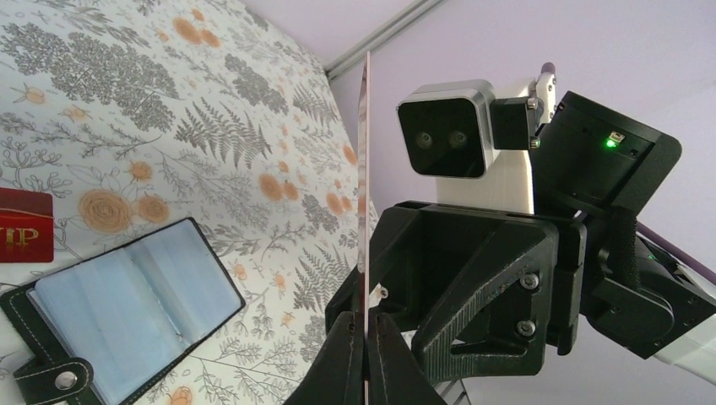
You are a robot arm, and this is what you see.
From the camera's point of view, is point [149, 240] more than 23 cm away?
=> Yes
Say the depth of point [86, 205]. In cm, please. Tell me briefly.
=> That's 28.5 cm.
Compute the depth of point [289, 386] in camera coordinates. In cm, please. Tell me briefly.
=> Estimated at 37.0 cm.
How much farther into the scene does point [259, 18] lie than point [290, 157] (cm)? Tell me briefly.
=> About 12.0 cm further away.
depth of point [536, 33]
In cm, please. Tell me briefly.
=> Close to 68.8 cm.
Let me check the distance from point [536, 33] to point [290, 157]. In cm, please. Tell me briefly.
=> Approximately 52.3 cm.
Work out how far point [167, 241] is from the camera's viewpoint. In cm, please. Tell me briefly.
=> 31.3 cm from the camera.
